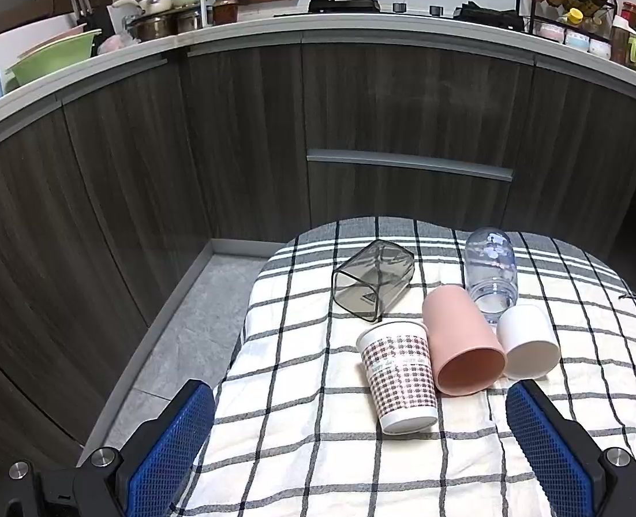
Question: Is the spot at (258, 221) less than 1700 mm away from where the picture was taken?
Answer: Yes.

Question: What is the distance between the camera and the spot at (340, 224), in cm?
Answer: Around 58.4 cm.

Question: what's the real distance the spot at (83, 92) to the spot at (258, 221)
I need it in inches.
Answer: The distance is about 28.4 in.

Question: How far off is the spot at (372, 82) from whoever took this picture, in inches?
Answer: 32.5 in from the camera.

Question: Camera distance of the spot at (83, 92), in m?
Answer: Its depth is about 0.582 m.

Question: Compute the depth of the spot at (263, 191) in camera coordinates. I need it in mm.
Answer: 1106 mm.

